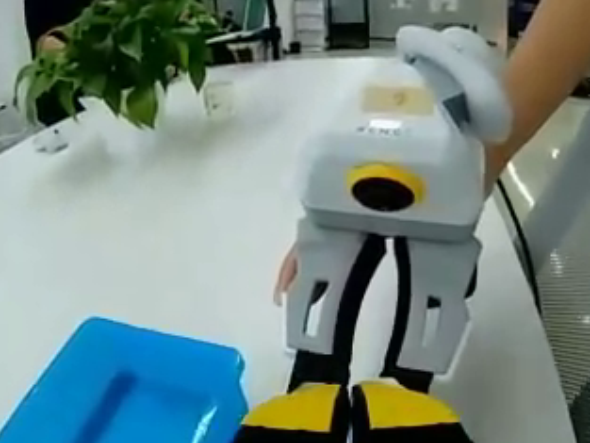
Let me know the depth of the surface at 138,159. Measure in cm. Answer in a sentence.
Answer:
The estimated depth of the surface at 138,159 from the camera is 68.7 cm.
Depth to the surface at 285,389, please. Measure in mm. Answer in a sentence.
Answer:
The camera is separated from the surface at 285,389 by 249 mm.
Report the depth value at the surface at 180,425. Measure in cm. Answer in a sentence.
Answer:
The estimated depth of the surface at 180,425 from the camera is 22.5 cm.
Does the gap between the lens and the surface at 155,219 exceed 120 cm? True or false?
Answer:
False.
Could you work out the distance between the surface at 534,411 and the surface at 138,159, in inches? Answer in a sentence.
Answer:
The direct distance between the surface at 534,411 and the surface at 138,159 works out to 27.4 in.
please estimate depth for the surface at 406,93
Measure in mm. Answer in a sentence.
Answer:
The z-distance from the camera to the surface at 406,93 is 141 mm.
